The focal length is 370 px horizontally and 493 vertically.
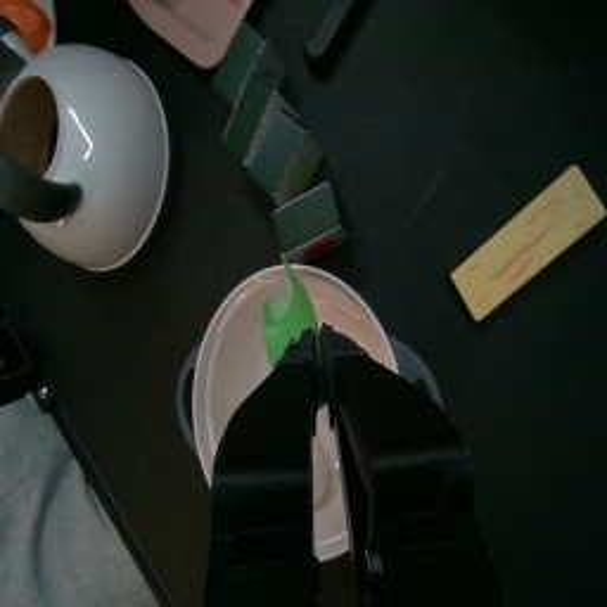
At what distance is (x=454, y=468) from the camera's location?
71 millimetres

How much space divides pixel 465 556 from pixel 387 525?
0.01 metres

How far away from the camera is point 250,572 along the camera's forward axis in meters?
0.07

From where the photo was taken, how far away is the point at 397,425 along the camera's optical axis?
8.0 centimetres

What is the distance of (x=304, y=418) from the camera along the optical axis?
8.5 centimetres

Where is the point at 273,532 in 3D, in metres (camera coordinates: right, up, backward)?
(-0.006, -0.033, -0.071)

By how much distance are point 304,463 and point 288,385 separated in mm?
28

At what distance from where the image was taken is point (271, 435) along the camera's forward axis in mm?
79

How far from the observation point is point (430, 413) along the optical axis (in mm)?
83

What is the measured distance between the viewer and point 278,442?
77 mm

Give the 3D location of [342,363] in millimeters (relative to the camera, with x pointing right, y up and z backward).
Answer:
(11, -14, -110)

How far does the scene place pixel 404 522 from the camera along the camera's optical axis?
0.232 feet

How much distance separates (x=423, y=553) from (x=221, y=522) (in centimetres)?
3.8
